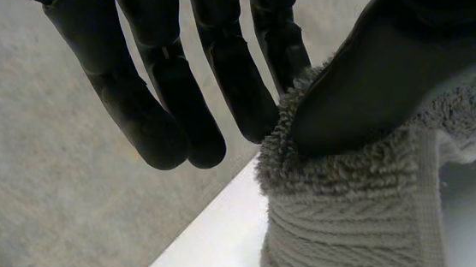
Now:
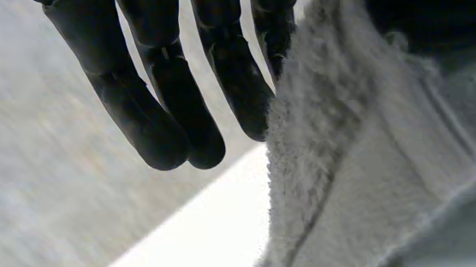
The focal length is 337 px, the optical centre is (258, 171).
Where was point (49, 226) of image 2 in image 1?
[102, 217]
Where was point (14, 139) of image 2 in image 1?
[58, 138]
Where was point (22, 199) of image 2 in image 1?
[75, 195]
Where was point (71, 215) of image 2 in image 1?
[121, 205]
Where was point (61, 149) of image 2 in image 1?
[102, 142]
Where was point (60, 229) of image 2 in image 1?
[113, 219]
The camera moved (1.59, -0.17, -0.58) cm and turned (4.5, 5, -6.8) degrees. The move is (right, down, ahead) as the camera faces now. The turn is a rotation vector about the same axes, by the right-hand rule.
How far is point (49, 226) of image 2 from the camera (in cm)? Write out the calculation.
Same point in image 1: (102, 217)
Lens distortion: small
Corrected for the turn = (102, 217) rotated by (-4.5, -5, 6.8) degrees = (56, 225)
Parallax in x = 56 - 49 = 7 px, too small to triangulate
Depth by eye ≈ 49.2 cm
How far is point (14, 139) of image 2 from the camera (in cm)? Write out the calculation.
Same point in image 1: (58, 138)
Lens distortion: small
Corrected for the turn = (58, 138) rotated by (-4.5, -5, 6.8) degrees = (22, 137)
Parallax in x = 22 - 14 = 8 px, too small to triangulate
Depth by eye ≈ 45.2 cm
